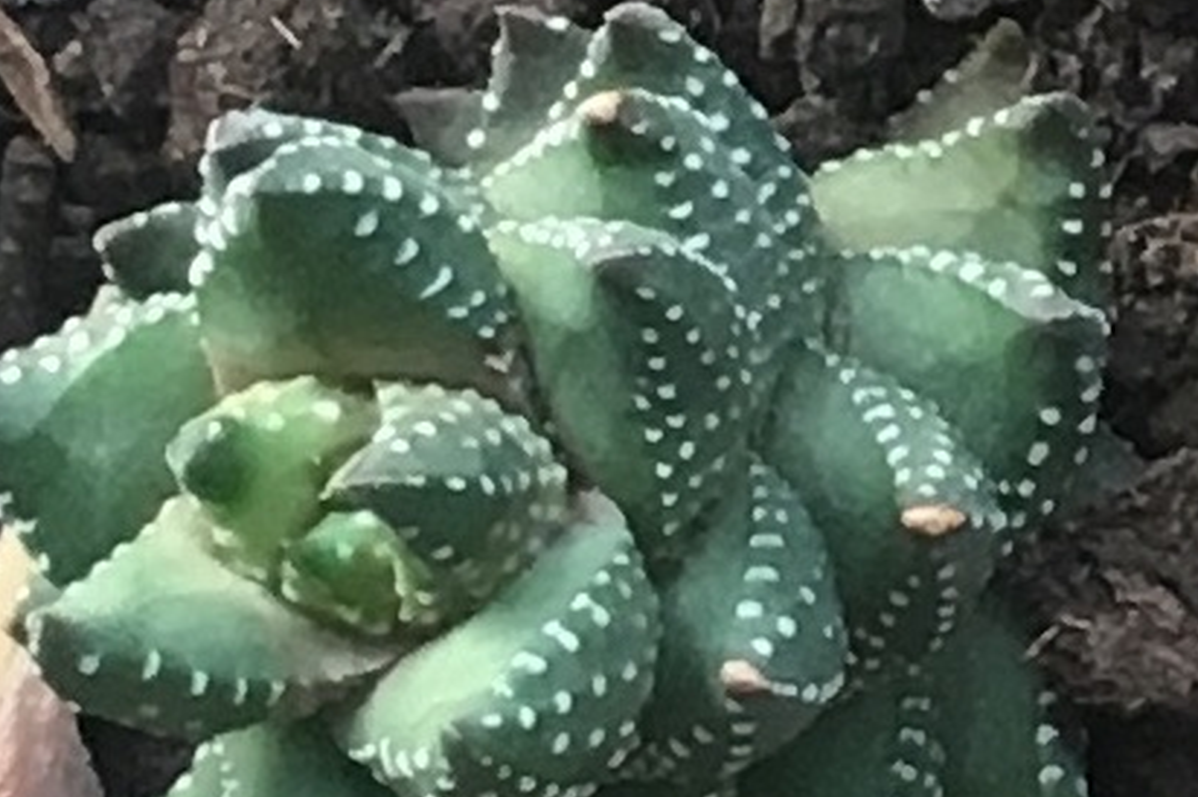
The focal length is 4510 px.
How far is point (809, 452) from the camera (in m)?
0.175
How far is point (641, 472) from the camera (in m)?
0.170
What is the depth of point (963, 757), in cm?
18.6
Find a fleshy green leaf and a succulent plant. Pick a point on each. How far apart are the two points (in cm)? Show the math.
Fleshy green leaf: at (187, 638), depth ≈ 16.5 cm
Succulent plant: at (574, 513), depth ≈ 17.0 cm
Difference in the image plane ≈ 1.5 cm
Depth difference = 17.0 − 16.5 = 0.5 cm
Distance = √(difference in the image plane² + depth difference²) = √(1.5² + 0.5²) = 1.6 cm
